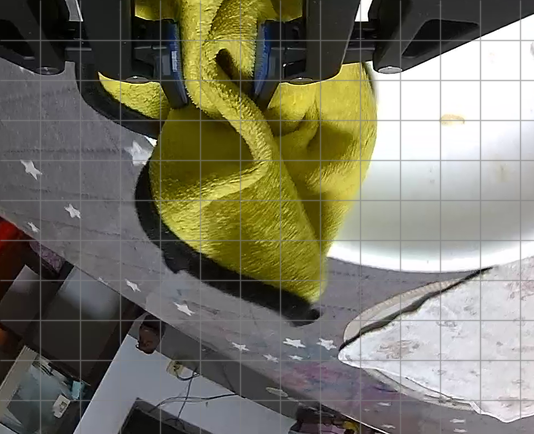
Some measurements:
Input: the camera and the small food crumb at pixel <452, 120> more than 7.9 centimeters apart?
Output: Yep
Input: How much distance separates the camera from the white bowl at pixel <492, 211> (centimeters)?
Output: 16.5 centimeters
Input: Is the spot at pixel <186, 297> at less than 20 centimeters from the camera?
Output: Nope
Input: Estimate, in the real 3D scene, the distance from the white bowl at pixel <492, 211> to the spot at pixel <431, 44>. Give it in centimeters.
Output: 11.3 centimeters
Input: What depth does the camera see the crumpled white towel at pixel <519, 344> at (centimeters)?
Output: 29.2 centimeters
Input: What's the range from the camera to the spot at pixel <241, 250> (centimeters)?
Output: 12.9 centimeters
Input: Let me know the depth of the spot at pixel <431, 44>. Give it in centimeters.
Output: 8.0 centimeters
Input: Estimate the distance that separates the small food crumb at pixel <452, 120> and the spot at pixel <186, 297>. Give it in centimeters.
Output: 33.3 centimeters
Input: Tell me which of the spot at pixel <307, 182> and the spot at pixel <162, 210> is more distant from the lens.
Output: The spot at pixel <307, 182>
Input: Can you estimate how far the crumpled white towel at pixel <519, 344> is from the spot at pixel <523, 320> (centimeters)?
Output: 4.3 centimeters
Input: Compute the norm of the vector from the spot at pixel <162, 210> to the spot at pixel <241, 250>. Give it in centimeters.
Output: 2.8 centimeters
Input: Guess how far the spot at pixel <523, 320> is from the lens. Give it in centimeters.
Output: 26.6 centimeters
